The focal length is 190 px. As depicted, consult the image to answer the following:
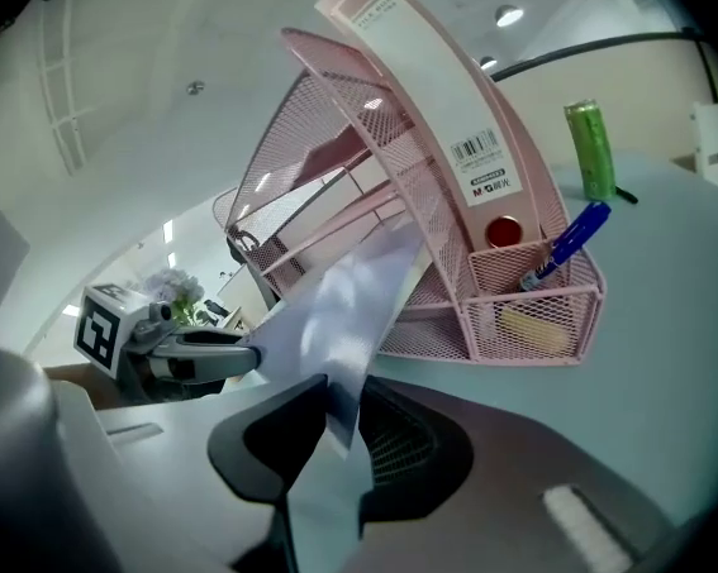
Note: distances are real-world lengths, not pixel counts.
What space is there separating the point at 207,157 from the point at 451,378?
3374 mm

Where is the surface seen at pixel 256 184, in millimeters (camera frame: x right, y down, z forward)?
(-104, -106, 165)

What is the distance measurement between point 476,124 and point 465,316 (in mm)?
132

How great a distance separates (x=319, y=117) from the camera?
120 millimetres

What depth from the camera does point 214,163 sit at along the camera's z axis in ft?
6.601

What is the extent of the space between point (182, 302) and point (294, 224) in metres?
0.603

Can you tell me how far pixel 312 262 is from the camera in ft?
2.953

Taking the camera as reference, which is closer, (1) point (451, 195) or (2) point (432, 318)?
(1) point (451, 195)

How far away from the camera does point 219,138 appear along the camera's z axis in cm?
193.9

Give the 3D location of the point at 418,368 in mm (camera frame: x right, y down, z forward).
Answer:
(63, 86, 188)

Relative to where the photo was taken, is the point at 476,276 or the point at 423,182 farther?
the point at 476,276

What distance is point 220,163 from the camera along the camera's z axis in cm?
208.7

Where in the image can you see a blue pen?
[566,252]

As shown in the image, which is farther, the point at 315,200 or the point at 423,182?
the point at 315,200

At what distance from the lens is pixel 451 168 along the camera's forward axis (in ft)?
0.399

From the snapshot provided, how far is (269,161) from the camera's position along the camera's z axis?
0.452 ft

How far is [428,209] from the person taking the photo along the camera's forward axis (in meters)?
0.110

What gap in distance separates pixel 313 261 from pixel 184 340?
76.2 centimetres
